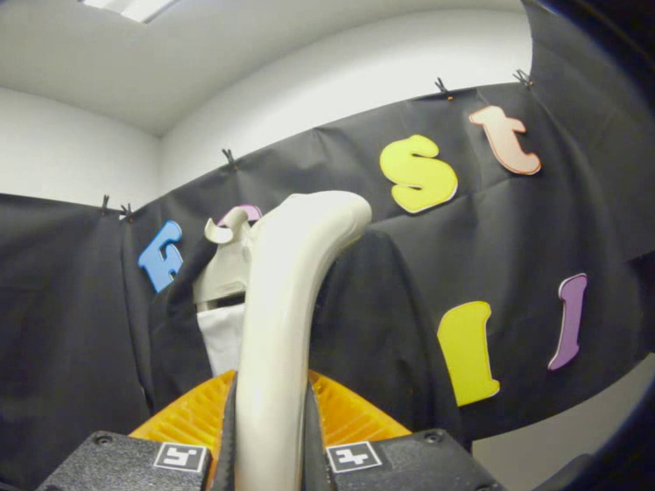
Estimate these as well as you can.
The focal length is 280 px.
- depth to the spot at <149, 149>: 185.9 centimeters
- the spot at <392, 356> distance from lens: 26.0 centimeters
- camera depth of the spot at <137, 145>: 173.6 centimeters
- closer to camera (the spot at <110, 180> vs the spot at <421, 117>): the spot at <421, 117>
